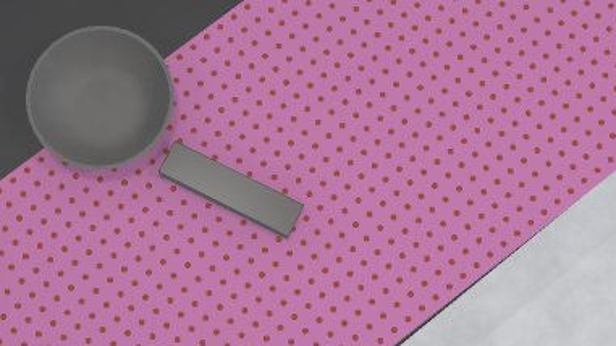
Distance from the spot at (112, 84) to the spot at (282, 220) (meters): 0.156
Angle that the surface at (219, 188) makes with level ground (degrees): 0
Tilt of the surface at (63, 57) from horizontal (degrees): 57
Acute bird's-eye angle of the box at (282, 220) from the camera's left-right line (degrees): 26
